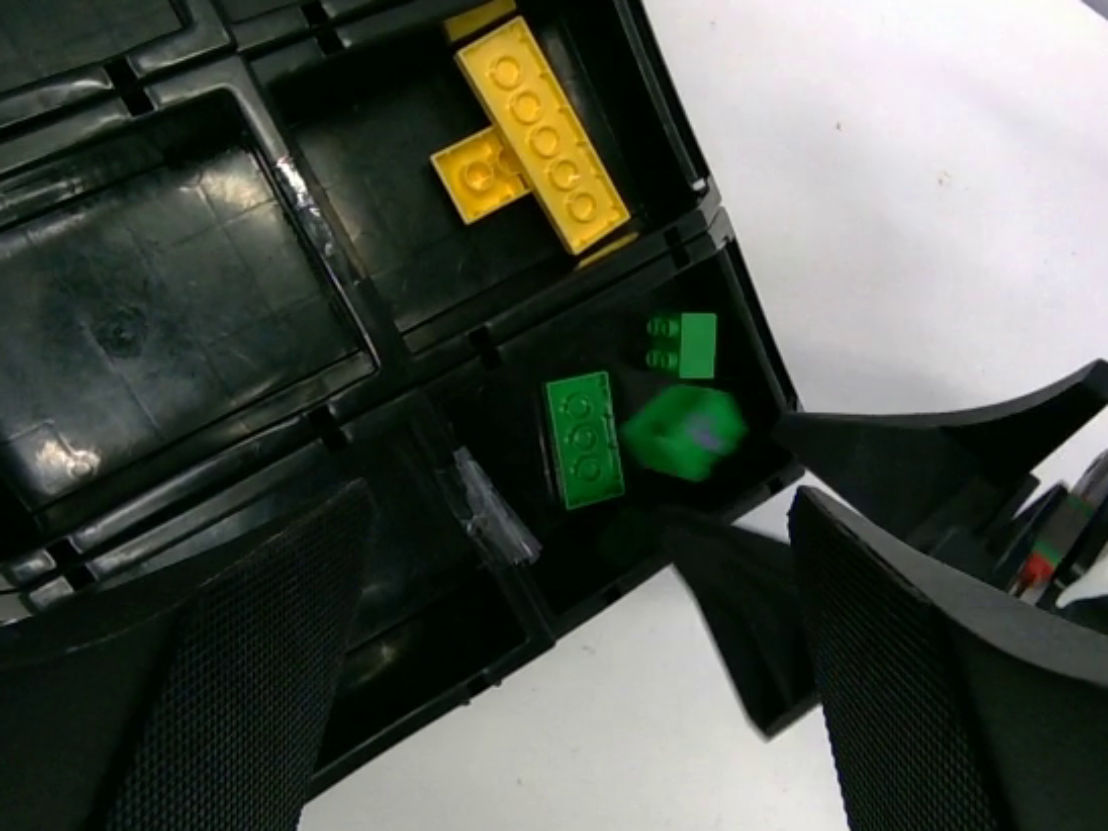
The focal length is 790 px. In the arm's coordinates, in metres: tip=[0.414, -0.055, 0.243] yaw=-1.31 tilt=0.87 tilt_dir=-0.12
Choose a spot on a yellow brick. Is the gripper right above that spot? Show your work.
Yellow brick: at (506, 67)
Going straight down, the gripper lands at: (431, 415)
Error right in the image ≈ 0.040 m
Error up in the image ≈ 0.137 m
Image right, in the arm's axes = (cos(yaw), sin(yaw)) = (cos(-1.31), sin(-1.31)) = (0.258, -0.966)
Image up, in the arm's axes = (-sin(yaw), cos(yaw)) = (0.966, 0.258)
Move = error right × image right + error up × image up = 0.040 × (0.258, -0.966) + 0.137 × (0.966, 0.258) = (0.143, -0.003) m
Target = tip + move = (0.414, -0.055) + (0.143, -0.003) = (0.557, -0.058) m
Distance to move = √(0.143² + (-0.003)²) = 0.143 m
Lined up (within 0.02 m)? 0.143 ≥ 0.02, so no
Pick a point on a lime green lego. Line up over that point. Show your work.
Lime green lego: at (583, 427)
Going straight down, the gripper lands at: (431, 415)
Error right in the image ≈ 0.085 m
Error up in the image ≈ -0.015 m
Image right, in the arm's axes = (cos(yaw), sin(yaw)) = (cos(-1.31), sin(-1.31)) = (0.258, -0.966)
Image up, in the arm's axes = (-sin(yaw), cos(yaw)) = (0.966, 0.258)
Move = error right × image right + error up × image up = 0.085 × (0.258, -0.966) + (-0.015) × (0.966, 0.258) = (0.007, -0.086) m
Target = tip + move = (0.414, -0.055) + (0.007, -0.086) = (0.421, -0.141) m
Distance to move = √(0.007² + (-0.086)²) = 0.086 m
Lined up before moving (within 0.02 m)? 0.086 ≥ 0.02, so no
